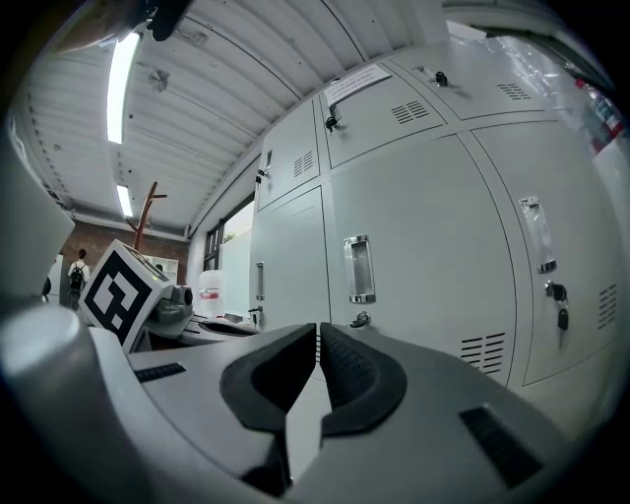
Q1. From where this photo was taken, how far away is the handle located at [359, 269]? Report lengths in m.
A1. That's 0.238m.

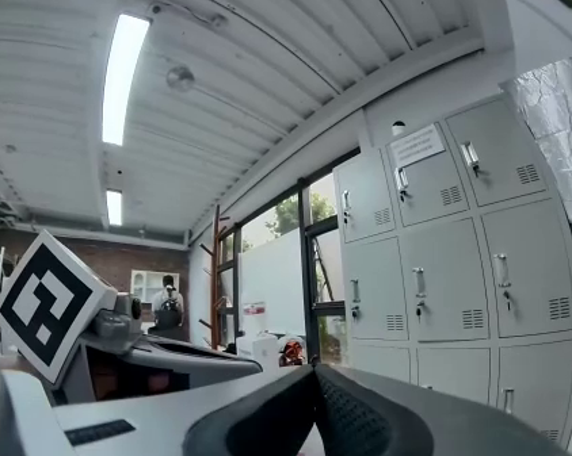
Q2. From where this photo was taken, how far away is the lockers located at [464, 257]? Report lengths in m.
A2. That's 0.532m.

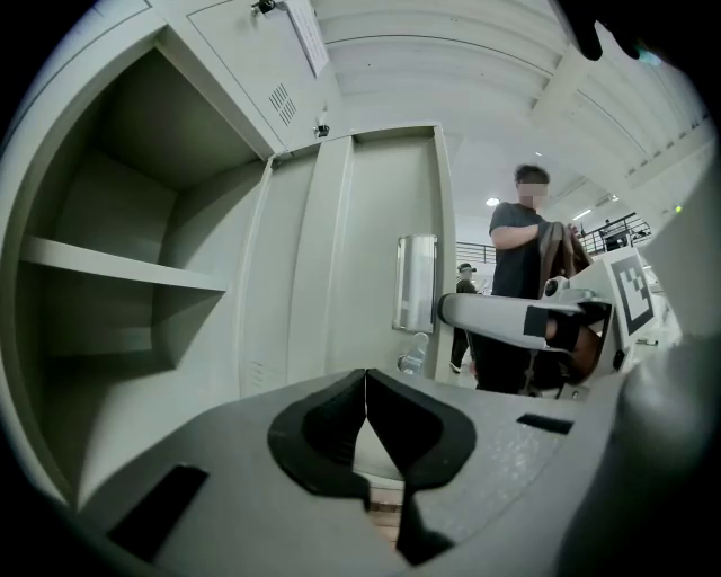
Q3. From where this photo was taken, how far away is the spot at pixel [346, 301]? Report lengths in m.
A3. That's 0.171m.

